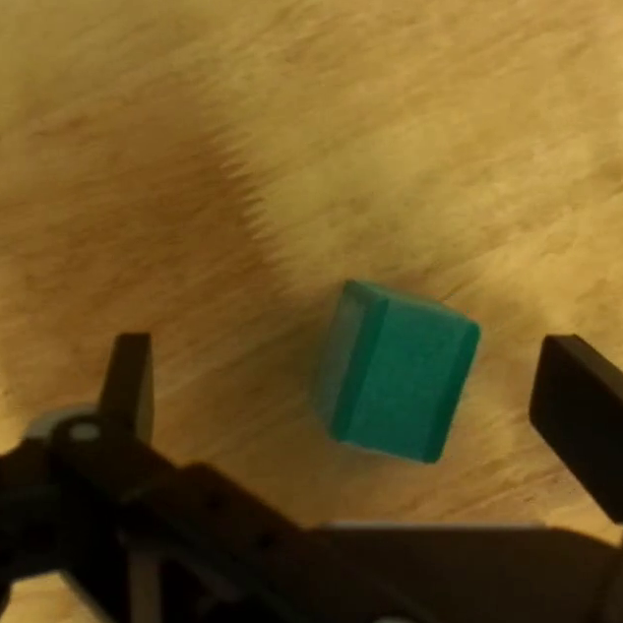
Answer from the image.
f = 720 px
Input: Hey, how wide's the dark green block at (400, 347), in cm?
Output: The dark green block at (400, 347): about 3.3 cm.
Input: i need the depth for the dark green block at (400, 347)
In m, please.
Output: 0.156 m from the camera.
